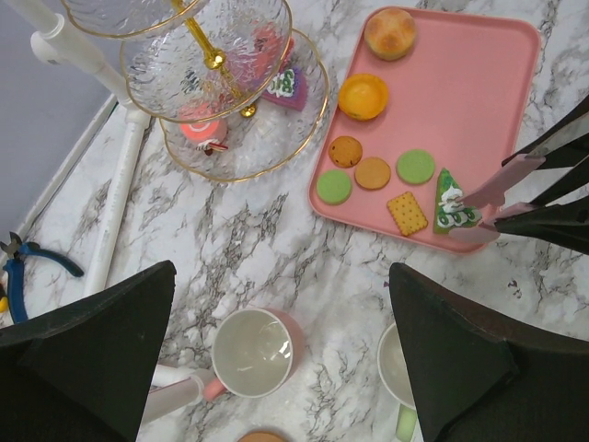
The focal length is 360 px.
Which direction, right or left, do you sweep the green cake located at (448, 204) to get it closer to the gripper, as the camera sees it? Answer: Left.
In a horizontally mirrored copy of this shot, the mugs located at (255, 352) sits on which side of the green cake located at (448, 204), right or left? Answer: Right.
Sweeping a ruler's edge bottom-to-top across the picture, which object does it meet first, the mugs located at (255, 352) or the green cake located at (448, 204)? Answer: The mugs.
